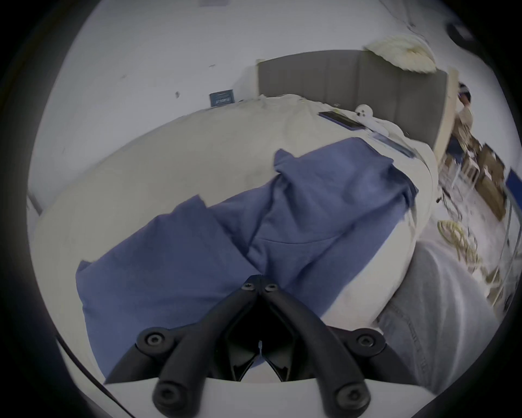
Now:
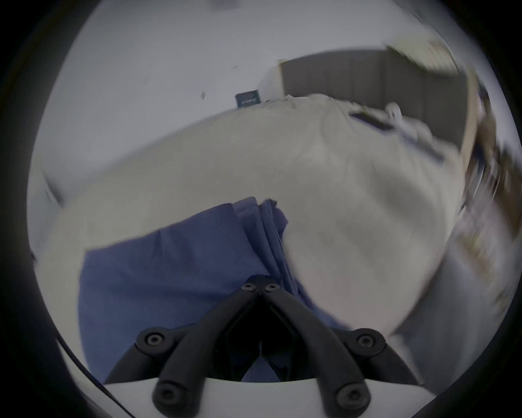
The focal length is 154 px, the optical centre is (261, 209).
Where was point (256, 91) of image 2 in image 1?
[230, 91]
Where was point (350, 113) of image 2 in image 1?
[320, 113]
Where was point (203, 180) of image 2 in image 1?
[163, 183]
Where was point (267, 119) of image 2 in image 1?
[235, 119]
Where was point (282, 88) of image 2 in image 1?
[257, 88]
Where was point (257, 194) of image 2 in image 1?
[209, 196]
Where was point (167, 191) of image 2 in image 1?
[131, 194]
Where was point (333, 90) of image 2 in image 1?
[306, 90]
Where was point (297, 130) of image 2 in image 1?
[260, 130]
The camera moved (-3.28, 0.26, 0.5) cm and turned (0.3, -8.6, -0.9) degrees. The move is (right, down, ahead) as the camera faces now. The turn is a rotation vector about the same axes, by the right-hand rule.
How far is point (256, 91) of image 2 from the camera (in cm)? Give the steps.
Match in image 1: (230, 91)
Lens distortion: too large to triangulate
Depth ≈ 94.0 cm
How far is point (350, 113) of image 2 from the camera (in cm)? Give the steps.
Match in image 1: (320, 113)
Lens distortion: too large to triangulate
Depth ≈ 40.2 cm
